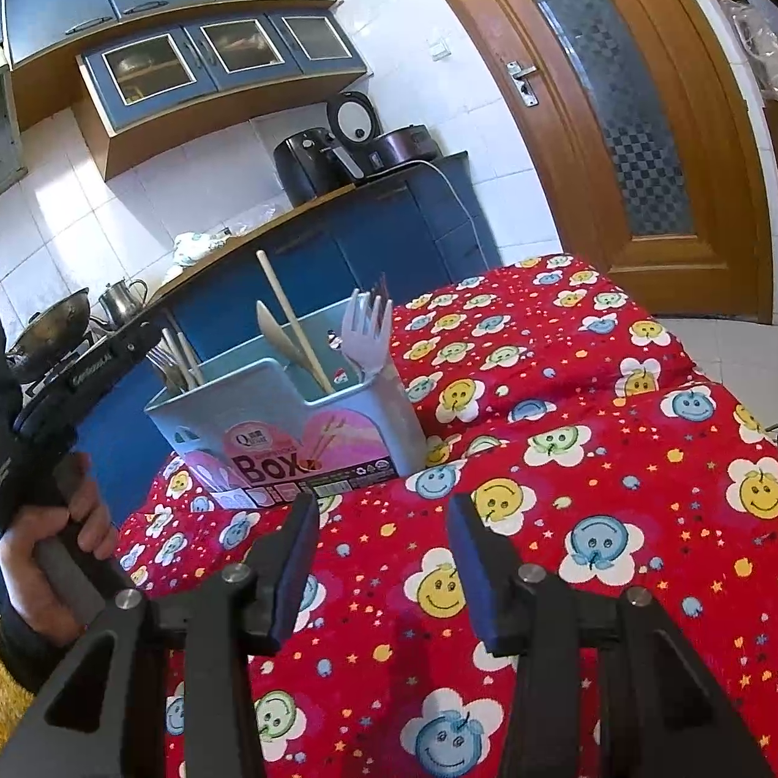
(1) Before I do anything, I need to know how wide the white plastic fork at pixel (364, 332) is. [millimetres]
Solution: around 26 mm
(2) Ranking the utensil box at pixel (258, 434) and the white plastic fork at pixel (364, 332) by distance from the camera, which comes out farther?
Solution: the utensil box
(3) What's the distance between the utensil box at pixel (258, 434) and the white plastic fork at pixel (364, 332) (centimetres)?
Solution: around 10.3 cm
